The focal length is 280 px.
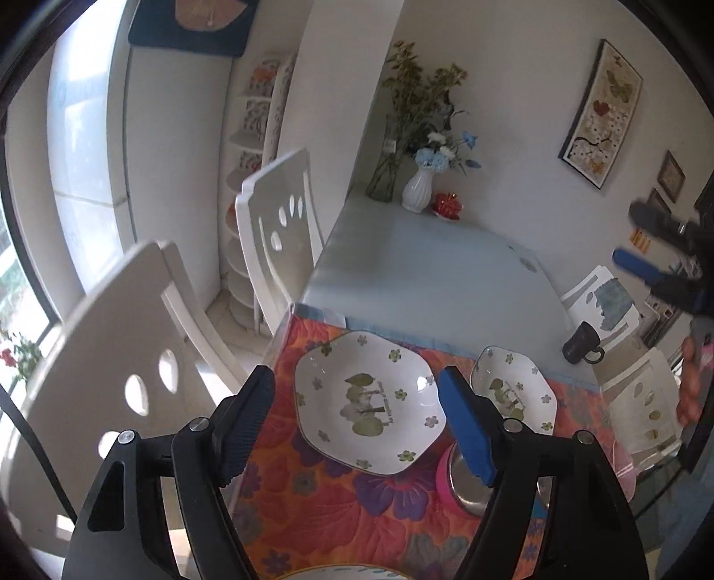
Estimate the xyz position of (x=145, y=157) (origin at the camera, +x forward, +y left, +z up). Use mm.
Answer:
(509, 566, 380)

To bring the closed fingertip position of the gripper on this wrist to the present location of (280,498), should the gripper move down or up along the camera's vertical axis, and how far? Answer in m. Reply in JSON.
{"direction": "down", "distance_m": 0.167}

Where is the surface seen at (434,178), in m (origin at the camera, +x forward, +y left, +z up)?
(0.848, -0.274, 0.406)

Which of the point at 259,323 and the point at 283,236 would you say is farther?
the point at 259,323

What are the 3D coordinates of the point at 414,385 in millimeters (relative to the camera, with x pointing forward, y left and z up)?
(343, -79, -115)

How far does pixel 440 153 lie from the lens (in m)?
0.718

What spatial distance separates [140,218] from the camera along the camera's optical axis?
1.929 feet

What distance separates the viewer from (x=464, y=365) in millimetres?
415

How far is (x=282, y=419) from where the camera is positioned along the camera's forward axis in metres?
0.281

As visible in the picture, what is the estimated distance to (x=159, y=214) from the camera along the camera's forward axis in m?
0.669

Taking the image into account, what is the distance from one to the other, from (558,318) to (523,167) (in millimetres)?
540

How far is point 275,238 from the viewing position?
506 millimetres

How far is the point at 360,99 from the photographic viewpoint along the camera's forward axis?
0.591 meters

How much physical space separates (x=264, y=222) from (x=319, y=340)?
21.8 cm

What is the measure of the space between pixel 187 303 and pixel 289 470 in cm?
22.3

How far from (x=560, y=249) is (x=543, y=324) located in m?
0.602

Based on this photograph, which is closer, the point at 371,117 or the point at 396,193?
the point at 371,117

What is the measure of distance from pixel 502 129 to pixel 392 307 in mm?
754

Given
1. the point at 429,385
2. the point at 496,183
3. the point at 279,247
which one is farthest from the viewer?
the point at 496,183

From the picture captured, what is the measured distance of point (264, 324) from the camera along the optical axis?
1.182 meters

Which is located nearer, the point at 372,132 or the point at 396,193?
the point at 372,132

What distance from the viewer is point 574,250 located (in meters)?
0.923

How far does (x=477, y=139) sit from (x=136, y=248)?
0.949 metres

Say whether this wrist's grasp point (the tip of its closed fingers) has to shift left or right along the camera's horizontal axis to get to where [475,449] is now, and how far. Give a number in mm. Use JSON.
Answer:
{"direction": "right", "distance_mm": 38}

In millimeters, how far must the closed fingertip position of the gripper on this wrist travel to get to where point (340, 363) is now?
232

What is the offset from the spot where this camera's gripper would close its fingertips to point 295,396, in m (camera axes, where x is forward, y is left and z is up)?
(0.165, 0.067, -0.079)

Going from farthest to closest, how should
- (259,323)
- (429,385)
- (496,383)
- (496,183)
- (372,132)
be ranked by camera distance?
1. (259,323)
2. (496,183)
3. (372,132)
4. (496,383)
5. (429,385)
